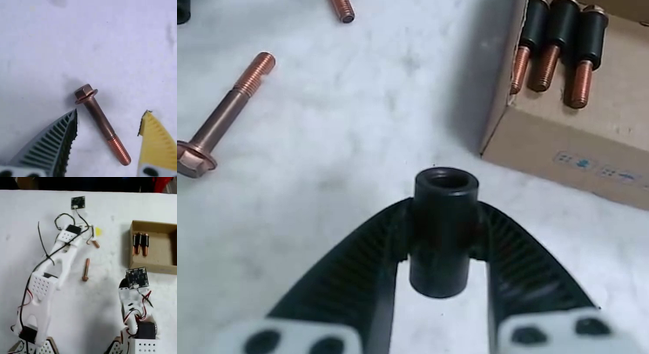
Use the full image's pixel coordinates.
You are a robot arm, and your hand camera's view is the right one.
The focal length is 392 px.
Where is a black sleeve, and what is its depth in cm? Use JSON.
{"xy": [444, 257], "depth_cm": 12.4}
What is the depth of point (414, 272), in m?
0.13
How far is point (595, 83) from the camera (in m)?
0.25
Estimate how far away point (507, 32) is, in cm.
25.7
